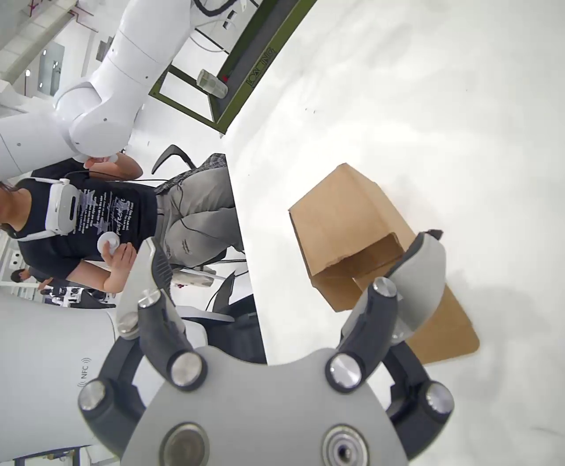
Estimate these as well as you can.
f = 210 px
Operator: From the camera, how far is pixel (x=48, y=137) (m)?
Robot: About 0.327 metres
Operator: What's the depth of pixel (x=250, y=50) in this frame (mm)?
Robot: About 925 millimetres
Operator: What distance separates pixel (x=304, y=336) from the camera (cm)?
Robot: About 30.0 centimetres
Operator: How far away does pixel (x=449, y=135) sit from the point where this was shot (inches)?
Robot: About 7.9 inches
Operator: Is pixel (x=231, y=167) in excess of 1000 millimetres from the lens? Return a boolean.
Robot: False
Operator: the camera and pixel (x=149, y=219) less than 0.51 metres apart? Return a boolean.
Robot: False
